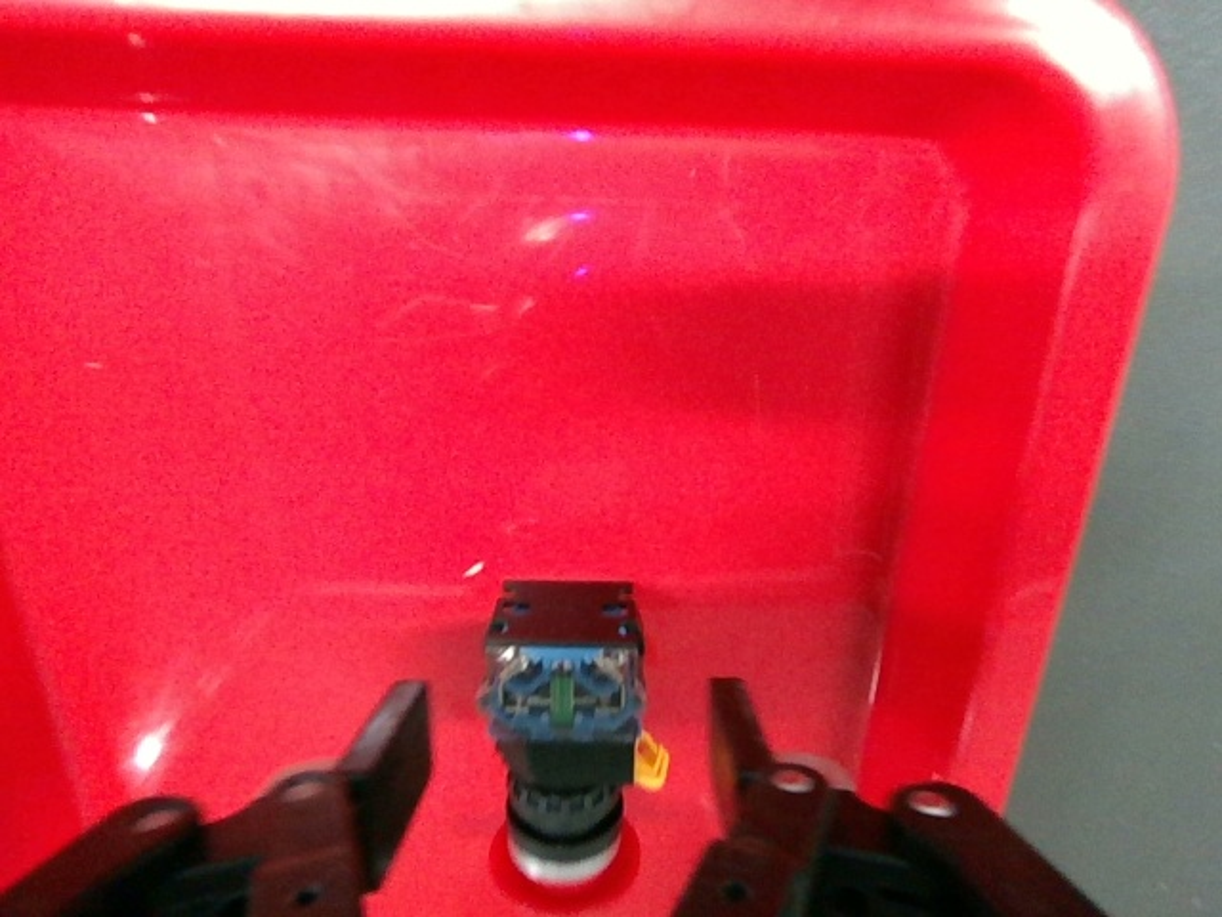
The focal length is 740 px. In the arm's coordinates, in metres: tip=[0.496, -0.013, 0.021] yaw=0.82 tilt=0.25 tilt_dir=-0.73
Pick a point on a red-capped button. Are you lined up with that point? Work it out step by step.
Red-capped button: pixel (564, 711)
Going straight down, the gripper lands at: (570, 746)
Offset right in the image ≈ 0.000 m
Offset up in the image ≈ 0.011 m
Image right, in the arm's axes = (cos(yaw), sin(yaw)) = (cos(0.82), sin(0.82)) = (0.682, 0.731)
Image up, in the arm's axes = (-sin(yaw), cos(yaw)) = (-0.731, 0.682)
Move = offset right × image right + offset up × image up = 0.000 × (0.682, 0.731) + 0.011 × (-0.731, 0.682) = (-0.008, 0.008) m
Goal = tip + move = (0.496, -0.013) + (-0.008, 0.008) = (0.488, -0.005) m
Distance to move = √((-0.008)² + 0.008²) = 0.011 m
Lined up (within 0.02 m)? 0.011 < 0.02, so yes
